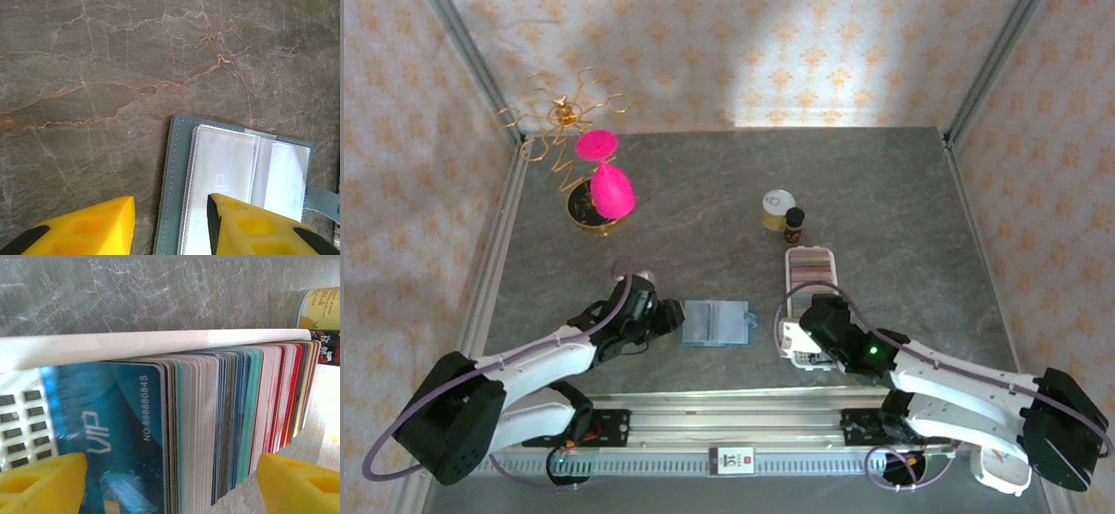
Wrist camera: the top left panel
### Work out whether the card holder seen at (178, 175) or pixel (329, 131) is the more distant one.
Pixel (329, 131)

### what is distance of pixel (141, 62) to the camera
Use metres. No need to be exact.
0.11 metres

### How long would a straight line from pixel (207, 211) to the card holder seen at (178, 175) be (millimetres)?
29 millimetres

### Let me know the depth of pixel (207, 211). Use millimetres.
92 millimetres

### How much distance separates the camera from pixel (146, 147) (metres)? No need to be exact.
0.11 metres

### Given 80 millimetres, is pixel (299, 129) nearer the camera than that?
No

